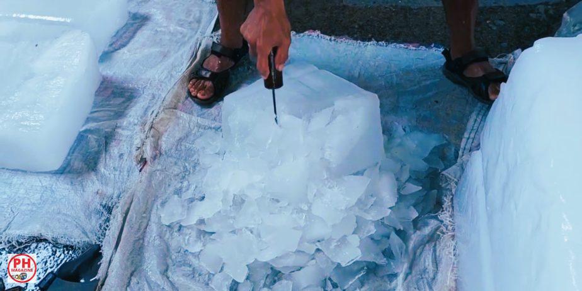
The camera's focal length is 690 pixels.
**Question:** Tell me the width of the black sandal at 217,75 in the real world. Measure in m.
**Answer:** 0.08

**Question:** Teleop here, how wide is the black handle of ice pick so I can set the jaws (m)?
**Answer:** 0.03

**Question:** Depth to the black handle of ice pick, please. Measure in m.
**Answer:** 1.44

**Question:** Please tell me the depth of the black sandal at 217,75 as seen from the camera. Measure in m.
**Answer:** 1.87

